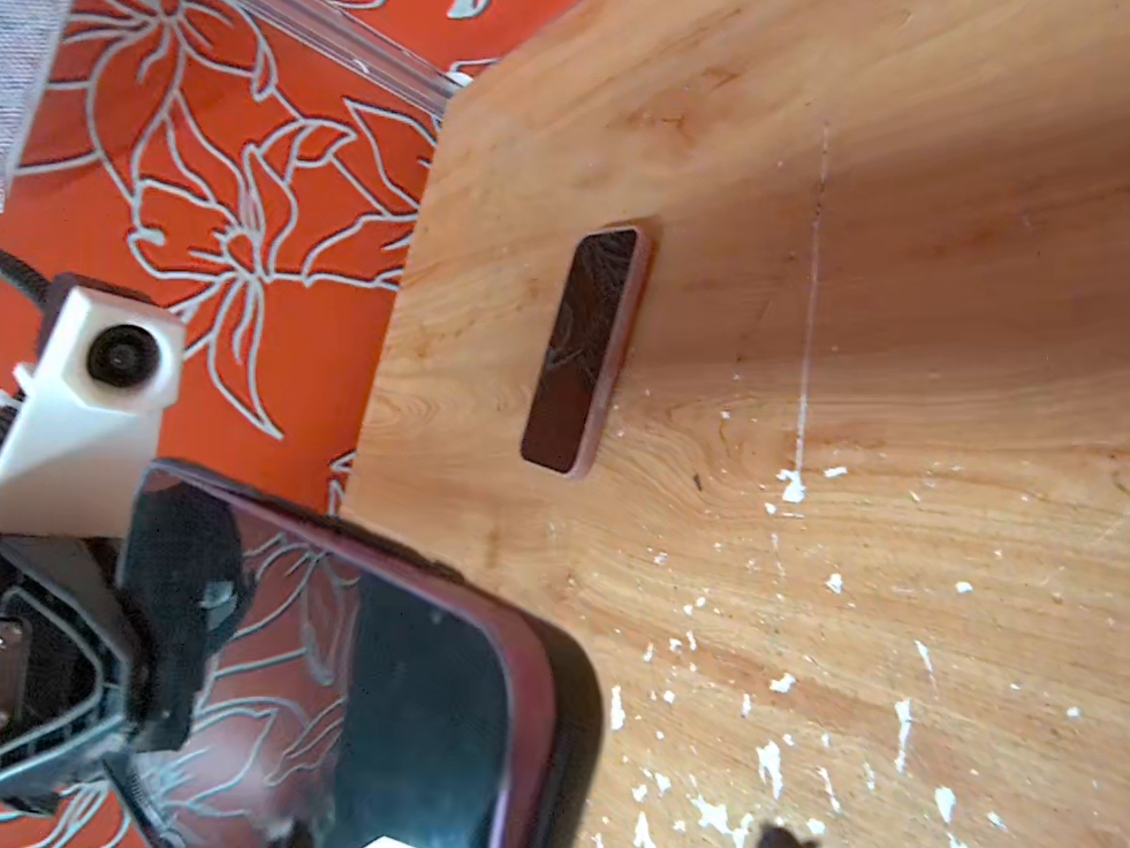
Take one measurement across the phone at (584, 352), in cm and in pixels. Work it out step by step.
Real span ≈ 14.8 cm
Edge pixels: (551, 469), (621, 225)
Span in pixels = √((621 − 551)² + (469 − 225)²) = 254 px
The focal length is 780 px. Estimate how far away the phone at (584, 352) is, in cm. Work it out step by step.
Depth = focal length × real span / span in pixels = 780 × 14.8 / 254 = 45.4 cm
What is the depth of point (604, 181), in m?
0.540
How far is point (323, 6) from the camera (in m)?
0.805
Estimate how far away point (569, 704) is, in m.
0.096
